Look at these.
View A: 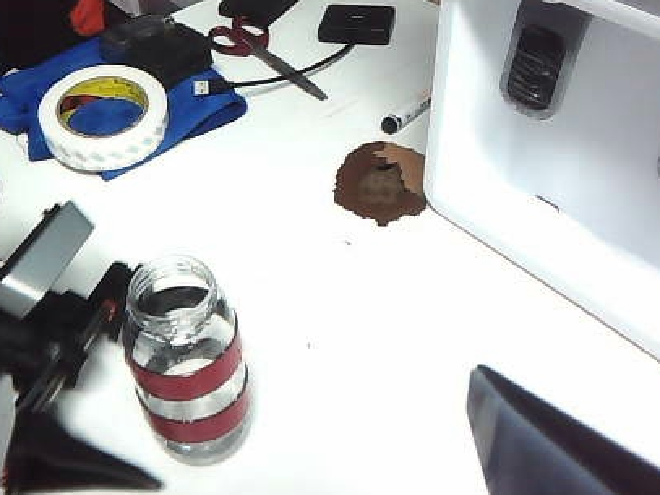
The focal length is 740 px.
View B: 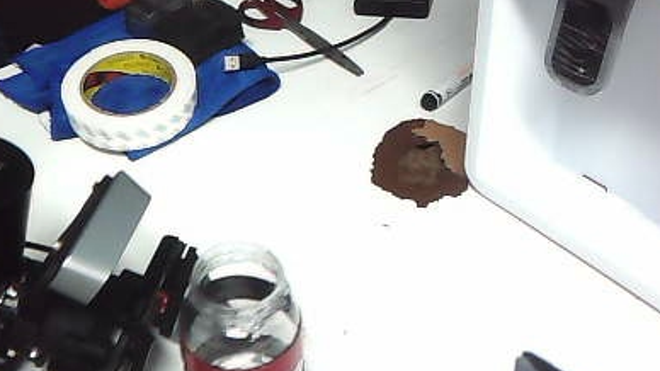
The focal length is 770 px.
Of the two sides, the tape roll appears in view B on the left.
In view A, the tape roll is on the left.
